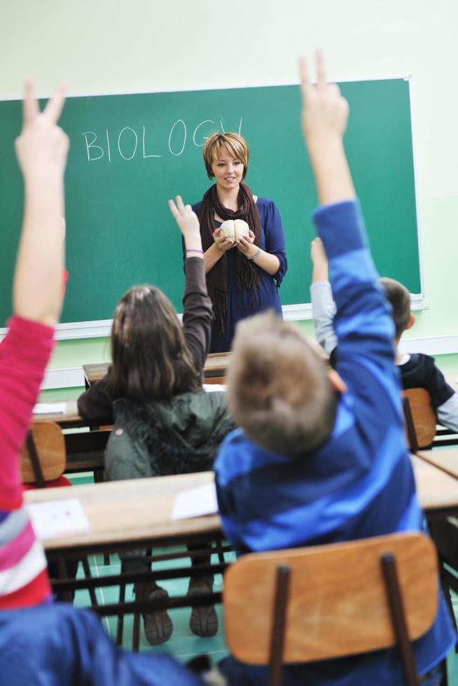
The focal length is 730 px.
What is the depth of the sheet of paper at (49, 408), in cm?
289.8
